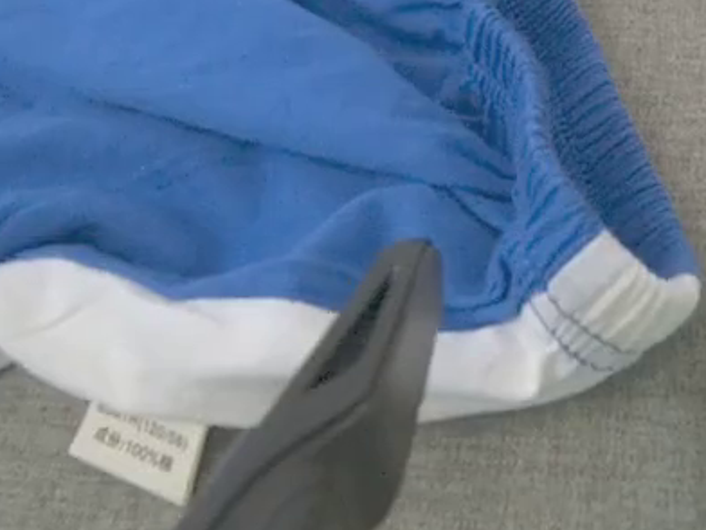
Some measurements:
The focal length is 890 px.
> Is the gap between the camera and pixel (460, 339) smaller than 6 cm? True or false?
False
> how far away is pixel (597, 314) from the camera in this shot
[centimeters] Answer in a sentence.
The camera is 12.2 cm from pixel (597, 314).
> what is distance between pixel (597, 314) and pixel (357, 181)
[centimeters] Answer in a sentence.
My estimate is 5.9 cm.
> Of pixel (490, 343) and pixel (678, 170), which has the smaller depth? Answer in a sentence.
It looks like pixel (490, 343) is nearer.
> the depth at pixel (627, 195)? [centimeters] Tell me briefly.
Depth: 14.5 cm.
> Find the depth of pixel (470, 251). [centimeters] Tell me briefly.
Estimated at 14.2 cm.
> I'd like to know the distance between pixel (470, 251) and pixel (460, 339). [centimeters] Tell me briefly.
Roughly 1.7 cm.
